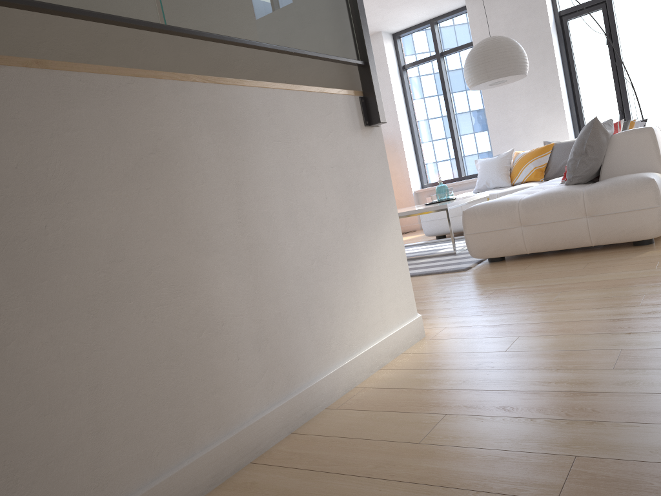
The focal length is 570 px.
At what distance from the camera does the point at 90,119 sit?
4.23 feet

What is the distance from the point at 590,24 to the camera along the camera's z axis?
7.35 m

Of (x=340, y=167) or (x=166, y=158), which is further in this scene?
(x=340, y=167)

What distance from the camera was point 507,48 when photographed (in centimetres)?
523

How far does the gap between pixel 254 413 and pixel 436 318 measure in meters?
1.37

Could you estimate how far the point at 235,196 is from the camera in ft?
5.37

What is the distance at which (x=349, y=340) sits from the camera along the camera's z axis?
2.01 m

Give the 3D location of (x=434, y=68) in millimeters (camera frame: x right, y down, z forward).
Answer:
(1563, -2696, 8585)

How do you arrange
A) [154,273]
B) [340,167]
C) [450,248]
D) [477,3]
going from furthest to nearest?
1. [477,3]
2. [450,248]
3. [340,167]
4. [154,273]

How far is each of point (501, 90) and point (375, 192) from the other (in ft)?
19.9

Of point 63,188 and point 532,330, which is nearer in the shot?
point 63,188

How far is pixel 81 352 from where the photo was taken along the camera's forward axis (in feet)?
3.94

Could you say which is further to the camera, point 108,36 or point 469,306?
point 469,306

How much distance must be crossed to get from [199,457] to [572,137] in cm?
721

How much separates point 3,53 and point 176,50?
2.05ft

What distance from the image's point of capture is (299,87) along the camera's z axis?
1.95 meters

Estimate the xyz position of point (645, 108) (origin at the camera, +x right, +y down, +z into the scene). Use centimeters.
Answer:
(395, -175, 719)

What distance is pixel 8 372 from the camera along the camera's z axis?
108 cm

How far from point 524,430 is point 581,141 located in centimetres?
301

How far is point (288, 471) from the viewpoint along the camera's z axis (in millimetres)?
1433

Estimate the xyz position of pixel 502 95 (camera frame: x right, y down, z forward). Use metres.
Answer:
(2.30, -2.03, 7.66)

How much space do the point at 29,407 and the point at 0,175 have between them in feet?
1.48

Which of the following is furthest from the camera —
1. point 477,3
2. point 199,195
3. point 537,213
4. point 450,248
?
point 477,3
